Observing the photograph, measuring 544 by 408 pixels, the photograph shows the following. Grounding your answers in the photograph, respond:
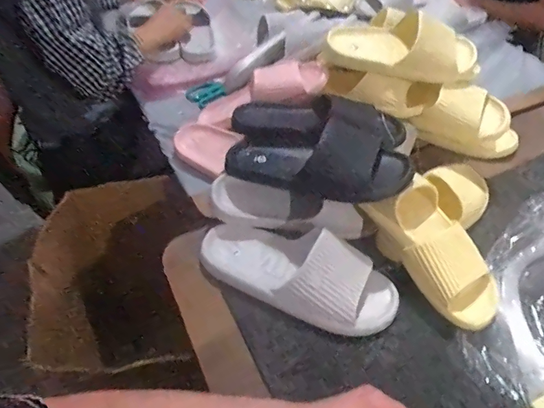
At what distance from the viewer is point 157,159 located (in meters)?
1.019

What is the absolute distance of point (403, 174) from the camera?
55.7cm

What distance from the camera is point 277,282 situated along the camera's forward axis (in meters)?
0.591

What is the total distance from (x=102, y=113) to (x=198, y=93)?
202mm

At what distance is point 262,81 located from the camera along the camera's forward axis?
0.701 meters

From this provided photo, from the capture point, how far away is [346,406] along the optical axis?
1.330ft

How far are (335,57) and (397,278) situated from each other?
365mm

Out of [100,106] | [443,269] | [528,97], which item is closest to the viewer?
[443,269]

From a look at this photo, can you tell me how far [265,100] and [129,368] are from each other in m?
0.457

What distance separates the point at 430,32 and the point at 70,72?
1.968 feet

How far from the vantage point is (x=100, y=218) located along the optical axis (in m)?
0.750

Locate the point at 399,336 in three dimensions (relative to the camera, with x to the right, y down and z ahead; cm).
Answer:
(17.1, 17.8, 55.4)

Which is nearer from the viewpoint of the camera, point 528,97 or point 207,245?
point 207,245

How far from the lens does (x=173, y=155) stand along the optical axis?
2.465 feet

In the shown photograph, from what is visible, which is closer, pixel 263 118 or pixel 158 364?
pixel 158 364

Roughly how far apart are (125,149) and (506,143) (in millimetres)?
817

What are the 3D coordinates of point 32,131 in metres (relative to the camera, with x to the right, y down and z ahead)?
(-0.564, -0.170, 0.970)

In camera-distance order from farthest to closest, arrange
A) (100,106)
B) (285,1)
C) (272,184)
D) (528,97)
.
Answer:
(285,1) > (528,97) > (100,106) > (272,184)

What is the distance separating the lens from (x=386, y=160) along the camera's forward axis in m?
0.565

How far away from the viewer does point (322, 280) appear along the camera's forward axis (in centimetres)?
52.8

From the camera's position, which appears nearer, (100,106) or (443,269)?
(443,269)

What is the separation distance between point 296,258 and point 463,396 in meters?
0.275

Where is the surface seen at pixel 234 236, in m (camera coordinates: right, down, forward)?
(-0.056, 0.047, 0.607)
